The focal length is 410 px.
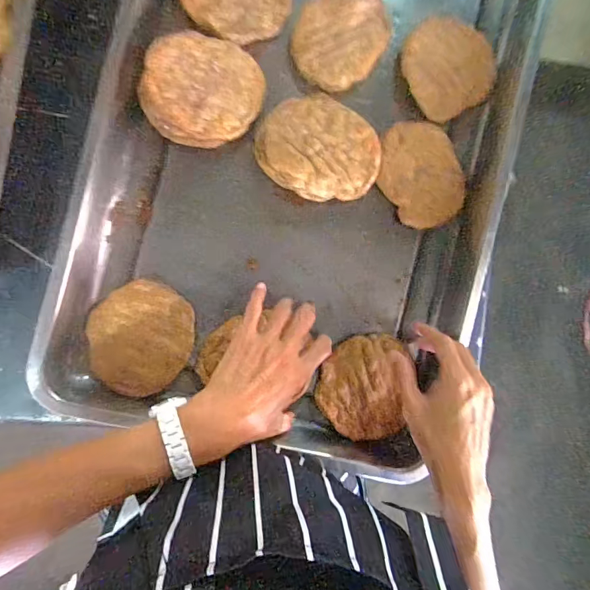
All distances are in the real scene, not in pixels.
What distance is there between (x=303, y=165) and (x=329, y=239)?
0.083 metres

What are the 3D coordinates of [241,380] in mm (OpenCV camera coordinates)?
(-43, 70, 332)

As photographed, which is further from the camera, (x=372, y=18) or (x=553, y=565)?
(x=553, y=565)

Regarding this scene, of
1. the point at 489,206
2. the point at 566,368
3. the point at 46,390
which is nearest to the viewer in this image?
the point at 46,390

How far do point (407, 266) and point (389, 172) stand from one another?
10.1 cm

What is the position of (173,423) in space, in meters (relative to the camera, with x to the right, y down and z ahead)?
(-0.088, 0.094, 0.296)

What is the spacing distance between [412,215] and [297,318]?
0.563 feet

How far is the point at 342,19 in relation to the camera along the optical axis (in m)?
0.406

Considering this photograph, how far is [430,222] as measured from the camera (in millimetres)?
433

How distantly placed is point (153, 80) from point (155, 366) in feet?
0.848

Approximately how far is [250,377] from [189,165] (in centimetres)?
22.0

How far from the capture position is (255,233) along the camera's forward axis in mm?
419

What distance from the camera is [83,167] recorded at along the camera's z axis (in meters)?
0.357

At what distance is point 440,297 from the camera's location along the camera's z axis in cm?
43.7

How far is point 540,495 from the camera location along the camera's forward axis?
1.784 metres

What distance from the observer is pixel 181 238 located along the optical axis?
40.7 cm

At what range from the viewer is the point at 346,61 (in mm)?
410

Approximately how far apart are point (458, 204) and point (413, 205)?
0.048 m

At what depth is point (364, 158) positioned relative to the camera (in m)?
0.404

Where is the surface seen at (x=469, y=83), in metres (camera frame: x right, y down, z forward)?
(0.182, -0.222, 0.425)

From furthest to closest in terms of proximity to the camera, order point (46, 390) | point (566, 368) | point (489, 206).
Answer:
point (566, 368), point (489, 206), point (46, 390)

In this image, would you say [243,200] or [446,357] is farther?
[243,200]

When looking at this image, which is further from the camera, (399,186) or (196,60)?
(399,186)
